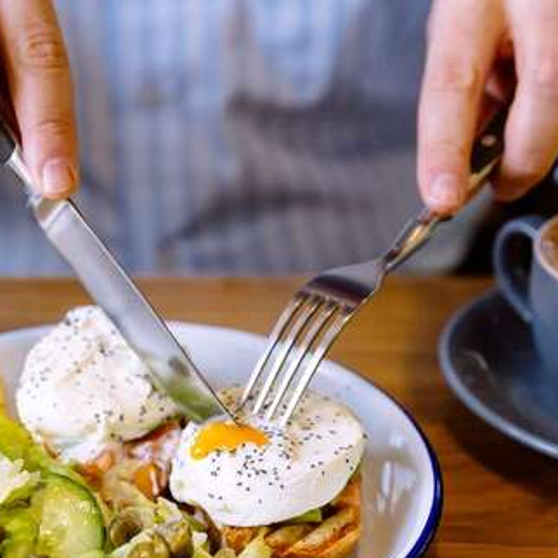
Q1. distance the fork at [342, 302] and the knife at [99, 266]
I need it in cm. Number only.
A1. 8.5

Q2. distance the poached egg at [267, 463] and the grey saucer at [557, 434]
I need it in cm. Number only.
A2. 14.5

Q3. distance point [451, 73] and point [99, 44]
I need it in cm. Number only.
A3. 24.6

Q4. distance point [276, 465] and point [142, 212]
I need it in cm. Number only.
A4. 33.6

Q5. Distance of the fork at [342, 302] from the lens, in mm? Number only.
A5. 600

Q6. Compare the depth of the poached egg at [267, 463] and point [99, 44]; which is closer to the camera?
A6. poached egg at [267, 463]

